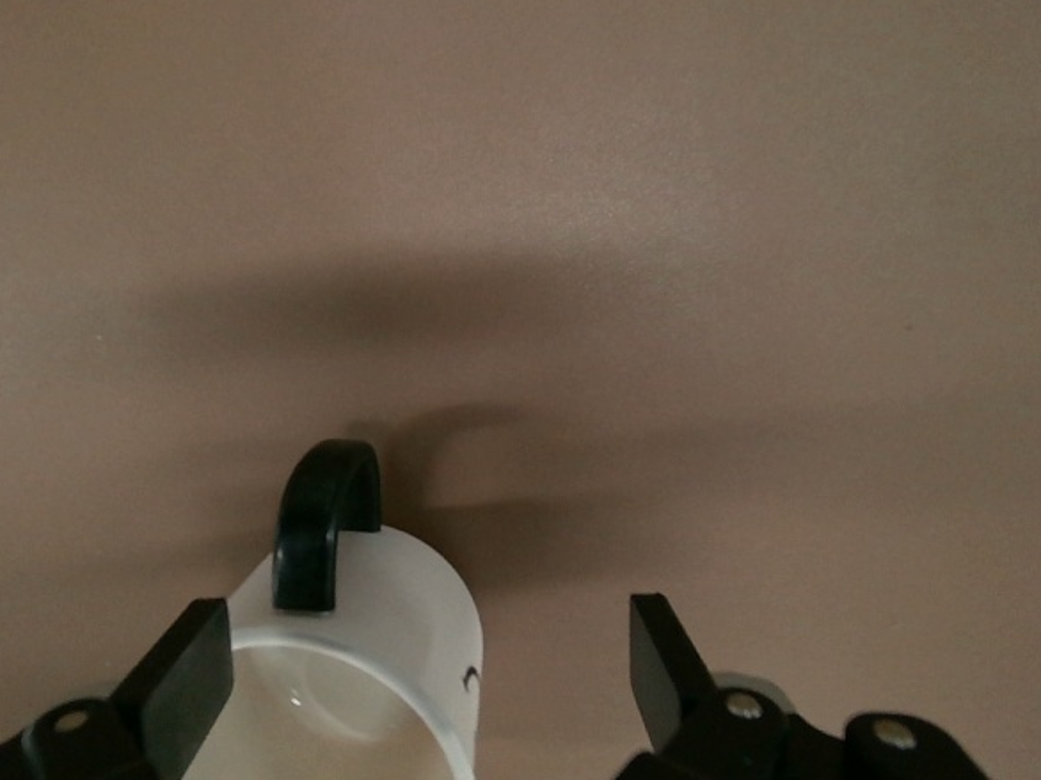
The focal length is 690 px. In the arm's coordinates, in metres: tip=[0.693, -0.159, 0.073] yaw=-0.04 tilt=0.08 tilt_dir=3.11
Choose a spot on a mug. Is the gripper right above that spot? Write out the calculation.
Mug: pixel (411, 594)
Spot straight below the gripper: (462, 496)
Gap right in the picture: about -0.012 m
Gap up in the picture: about -0.018 m
Picture right, in the arm's axes = (cos(yaw), sin(yaw)) = (cos(-0.04), sin(-0.04)) = (0.999, -0.040)
Picture up, in the arm's axes = (-sin(yaw), cos(yaw)) = (0.040, 0.999)
Move = gap right * picture right + gap up * picture up = -0.012 * (0.999, -0.040) + (-0.018) * (0.040, 0.999) = (-0.013, -0.018) m
Target = tip + move = (0.693, -0.159) + (-0.013, -0.018) = (0.680, -0.177) m
Length of the move = sqrt((-0.013)^2 + (-0.018)^2) = 0.022 m
Lined up (within 0.02 m)? 0.022 >= 0.02, so no
